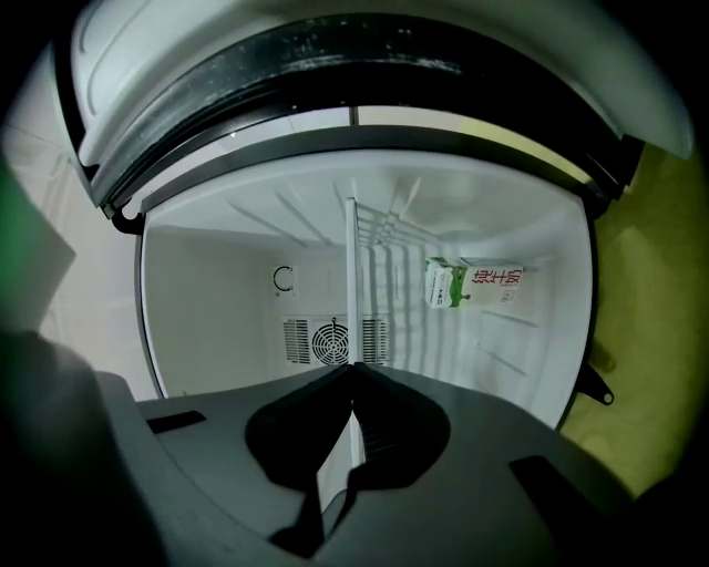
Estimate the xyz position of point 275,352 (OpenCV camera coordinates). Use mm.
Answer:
(-155, 144, 302)

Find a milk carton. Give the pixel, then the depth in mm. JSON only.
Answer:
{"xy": [476, 284], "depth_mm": 160}

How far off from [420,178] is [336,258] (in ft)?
0.70

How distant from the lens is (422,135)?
0.07 metres

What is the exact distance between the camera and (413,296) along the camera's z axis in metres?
0.28

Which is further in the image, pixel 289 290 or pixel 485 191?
pixel 289 290

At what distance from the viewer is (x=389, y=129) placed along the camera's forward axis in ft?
0.24

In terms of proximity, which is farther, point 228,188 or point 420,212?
point 420,212

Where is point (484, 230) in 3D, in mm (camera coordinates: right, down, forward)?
(167, -63, 175)

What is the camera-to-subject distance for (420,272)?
0.28m

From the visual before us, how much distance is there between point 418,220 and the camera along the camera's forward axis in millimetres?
160

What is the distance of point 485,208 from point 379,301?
0.687 ft

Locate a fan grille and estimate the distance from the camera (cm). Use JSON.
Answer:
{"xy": [331, 341], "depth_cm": 28.6}

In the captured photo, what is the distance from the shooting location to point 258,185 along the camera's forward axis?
3.52 inches

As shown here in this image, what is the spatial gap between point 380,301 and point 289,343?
0.19 metres

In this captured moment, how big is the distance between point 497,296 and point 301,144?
24.2 cm

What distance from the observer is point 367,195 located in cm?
12.2

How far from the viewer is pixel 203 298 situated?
0.557 ft

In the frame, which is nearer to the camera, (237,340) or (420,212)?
(420,212)
